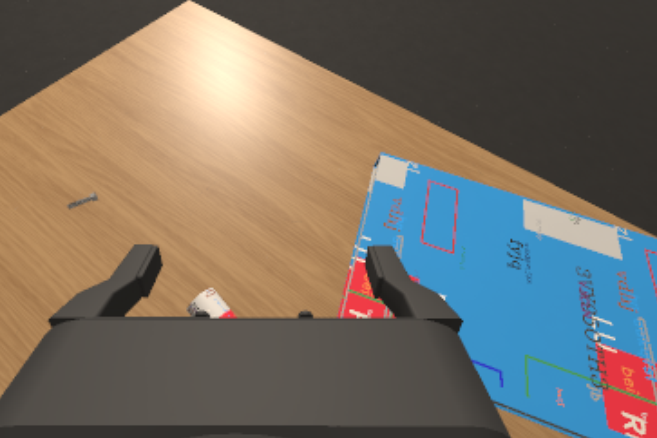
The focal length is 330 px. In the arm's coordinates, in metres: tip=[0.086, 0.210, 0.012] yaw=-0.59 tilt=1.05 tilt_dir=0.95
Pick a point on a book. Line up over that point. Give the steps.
Book: at (551, 314)
Spot straight below the gripper: (262, 293)
Offset right in the image: about 0.192 m
Offset up in the image: about -0.015 m
Image right, in the arm's axes = (cos(yaw), sin(yaw)) = (cos(-0.59), sin(-0.59)) = (0.831, -0.556)
Image up, in the arm's axes = (-sin(yaw), cos(yaw)) = (0.556, 0.831)
Move = offset right * image right + offset up * image up = 0.192 * (0.831, -0.556) + (-0.015) * (0.556, 0.831) = (0.151, -0.119) m
Goal = tip + move = (0.086, 0.210) + (0.151, -0.119) = (0.237, 0.091) m
Length of the move = sqrt(0.151^2 + (-0.119)^2) = 0.192 m
Lined up to begin with (within 0.02 m)? 0.192 >= 0.02, so no
